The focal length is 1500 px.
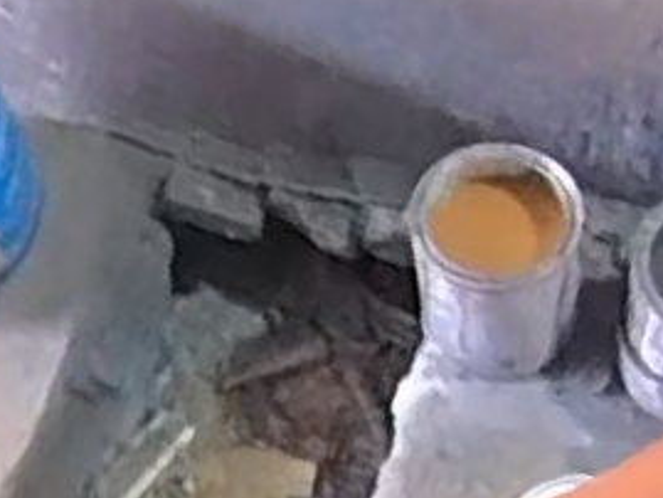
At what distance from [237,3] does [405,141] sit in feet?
1.035

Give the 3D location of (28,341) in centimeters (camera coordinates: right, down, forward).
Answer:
(-35.0, 10.7, 174.1)

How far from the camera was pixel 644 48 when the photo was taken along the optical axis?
1451 millimetres

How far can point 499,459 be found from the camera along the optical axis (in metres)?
1.540

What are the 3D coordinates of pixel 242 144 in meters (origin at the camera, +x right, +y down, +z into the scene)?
(-0.107, -0.127, 1.814)

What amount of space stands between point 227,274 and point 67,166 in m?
0.264

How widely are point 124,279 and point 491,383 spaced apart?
0.558 meters

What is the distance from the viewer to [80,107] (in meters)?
1.810

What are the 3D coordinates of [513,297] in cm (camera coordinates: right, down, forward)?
(17.8, 4.7, 145.8)

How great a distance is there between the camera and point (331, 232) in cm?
181.0

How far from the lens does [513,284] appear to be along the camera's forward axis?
1461 millimetres

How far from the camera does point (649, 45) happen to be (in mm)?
1440

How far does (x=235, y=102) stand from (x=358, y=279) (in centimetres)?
29.9

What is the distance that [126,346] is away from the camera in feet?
6.268

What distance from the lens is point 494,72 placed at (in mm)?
1545

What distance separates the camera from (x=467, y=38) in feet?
4.931
